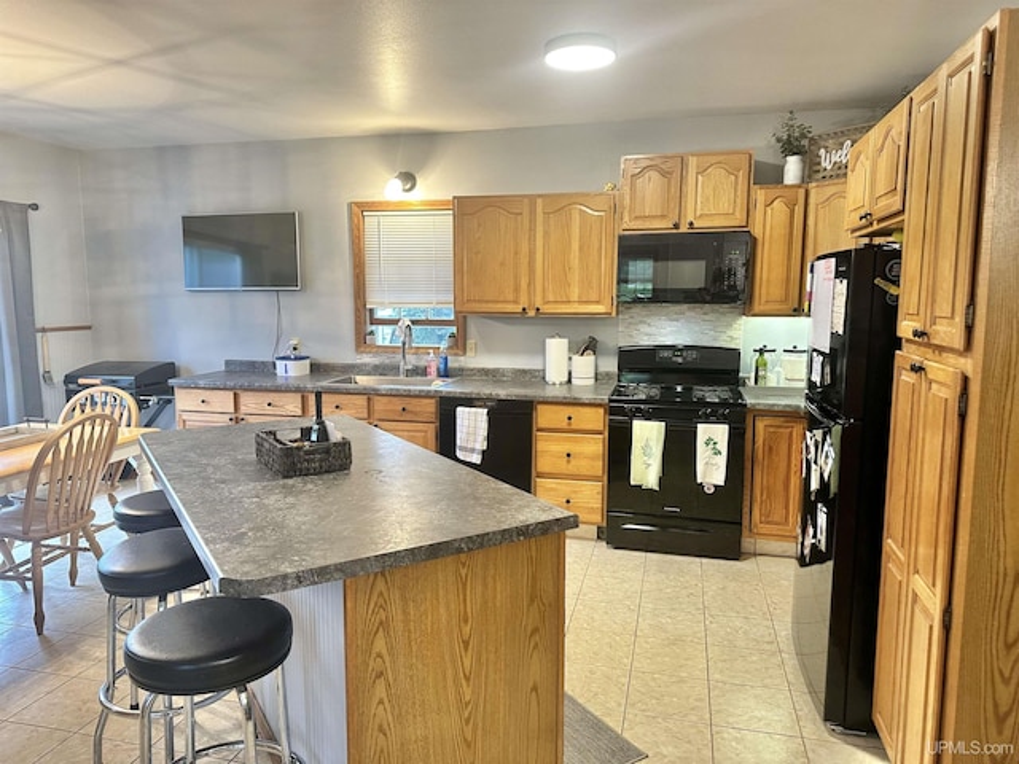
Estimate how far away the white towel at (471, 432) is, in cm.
411.3
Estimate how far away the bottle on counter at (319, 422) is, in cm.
215.2
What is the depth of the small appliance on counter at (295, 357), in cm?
489.1
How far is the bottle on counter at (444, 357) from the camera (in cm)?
477.0
